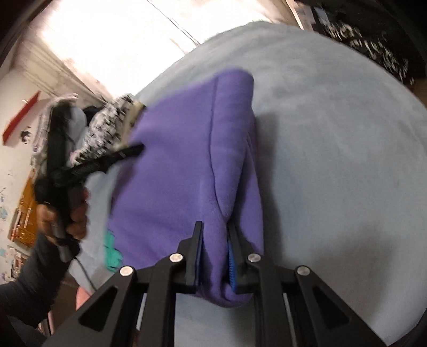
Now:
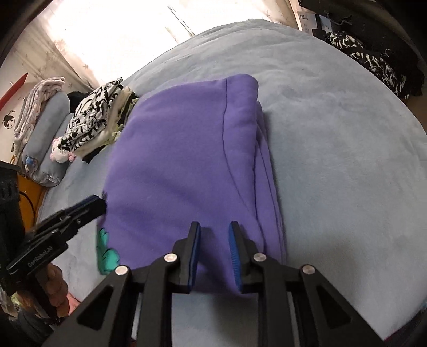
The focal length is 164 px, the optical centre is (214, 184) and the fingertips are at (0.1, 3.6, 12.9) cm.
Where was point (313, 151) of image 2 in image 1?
[304, 150]
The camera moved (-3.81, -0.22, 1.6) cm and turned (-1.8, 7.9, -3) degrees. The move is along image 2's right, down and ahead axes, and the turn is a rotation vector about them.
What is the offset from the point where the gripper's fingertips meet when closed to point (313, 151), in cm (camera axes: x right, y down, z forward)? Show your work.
Match in image 1: (304, 150)
Lens distortion: too large to triangulate
Depth ~ 17.4 cm
Right of the camera ~ 12.3 cm
Down from the camera ~ -4.0 cm
From the fingertips = (right, down, depth) - fingertips = (12.3, -4.0, 17.4) - (0.1, 3.6, 12.9) = (12.2, -7.6, 4.5) cm
If I closed now, would that point be between the fingertips? no
